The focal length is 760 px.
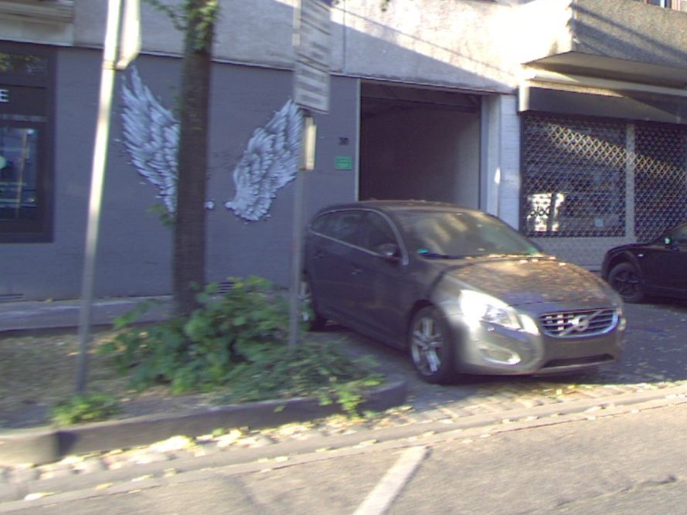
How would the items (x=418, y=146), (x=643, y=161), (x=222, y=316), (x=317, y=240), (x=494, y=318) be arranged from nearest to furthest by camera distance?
1. (x=494, y=318)
2. (x=222, y=316)
3. (x=317, y=240)
4. (x=643, y=161)
5. (x=418, y=146)

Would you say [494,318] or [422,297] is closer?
[494,318]

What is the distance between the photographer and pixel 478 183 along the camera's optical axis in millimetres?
14325

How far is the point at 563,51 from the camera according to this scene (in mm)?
13496

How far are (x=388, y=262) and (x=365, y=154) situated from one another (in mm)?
12290

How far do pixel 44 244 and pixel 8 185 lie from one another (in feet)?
2.90

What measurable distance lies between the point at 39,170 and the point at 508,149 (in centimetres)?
797

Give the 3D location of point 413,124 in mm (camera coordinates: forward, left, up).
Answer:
(16730, -1588, 2850)

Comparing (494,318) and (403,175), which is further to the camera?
(403,175)

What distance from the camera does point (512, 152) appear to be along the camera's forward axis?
46.3ft

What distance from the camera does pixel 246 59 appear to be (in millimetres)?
11877

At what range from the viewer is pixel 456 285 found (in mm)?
6246

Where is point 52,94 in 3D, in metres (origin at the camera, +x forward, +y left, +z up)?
(10.85, 3.97, 2.18)

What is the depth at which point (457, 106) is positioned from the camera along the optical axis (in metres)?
15.0

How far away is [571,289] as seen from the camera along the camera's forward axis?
609 cm

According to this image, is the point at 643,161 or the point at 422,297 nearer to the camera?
the point at 422,297

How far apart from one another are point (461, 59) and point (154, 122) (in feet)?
18.3

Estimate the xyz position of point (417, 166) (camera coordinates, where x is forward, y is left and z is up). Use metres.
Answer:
(16.60, -1.66, 1.94)

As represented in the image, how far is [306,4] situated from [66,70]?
637cm

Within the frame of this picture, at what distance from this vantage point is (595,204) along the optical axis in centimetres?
1498

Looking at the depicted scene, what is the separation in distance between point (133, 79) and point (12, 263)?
2.93 metres

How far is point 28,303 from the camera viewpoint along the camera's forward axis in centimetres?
1032

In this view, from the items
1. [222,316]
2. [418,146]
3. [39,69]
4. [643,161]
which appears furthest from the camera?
[418,146]
